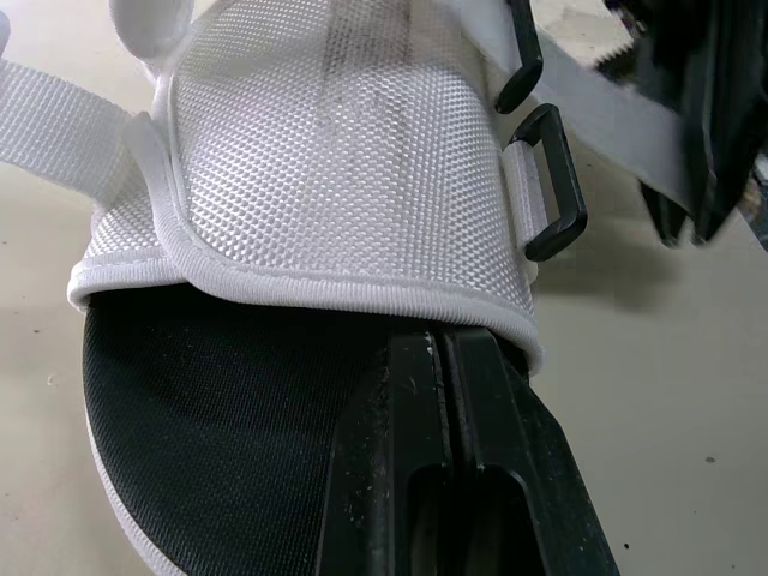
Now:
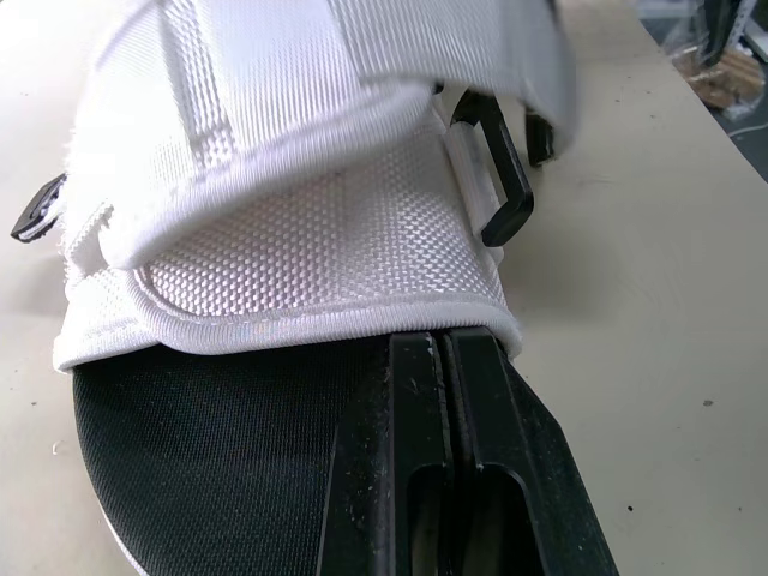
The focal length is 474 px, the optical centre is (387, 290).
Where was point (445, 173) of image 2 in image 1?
[498, 184]
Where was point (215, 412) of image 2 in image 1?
[228, 370]
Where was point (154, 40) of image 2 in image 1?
out of view
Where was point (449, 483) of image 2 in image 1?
on the gripper
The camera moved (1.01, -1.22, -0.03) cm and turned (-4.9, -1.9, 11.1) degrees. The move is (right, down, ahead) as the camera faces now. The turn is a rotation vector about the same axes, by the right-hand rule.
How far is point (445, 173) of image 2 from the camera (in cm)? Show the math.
Match in image 1: (498, 184)
Lens distortion: small
Corrected for the turn = (498, 184) rotated by (4.9, 1.9, -11.1) degrees = (490, 118)
Parallax in y = 118 − 173 = -55 px
Pixels from centre = 118 − 290 = -172 px
Depth = (focal length × move down − pixels from centre × move ahead) / parallax = (474 × (-1.22) − (-172) × (-0.03)) / (-55) = (-578.28 − 5.16) / (-55) = -583.44 / (-55) = 10.6 cm
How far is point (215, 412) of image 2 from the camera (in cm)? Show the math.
Match in image 1: (228, 370)
Lens distortion: small
Corrected for the turn = (228, 370) rotated by (4.9, 1.9, -11.1) degrees = (261, 355)
Parallax in y = 355 − 412 = -57 px
Pixels from centre = 355 − 290 = 65 px
Depth = (focal length × move down − pixels from centre × move ahead) / parallax = (474 × (-1.22) − 65 × (-0.03)) / (-57) = (-578.28 − (-1.95)) / (-57) = -576.33 / (-57) = 10.1 cm
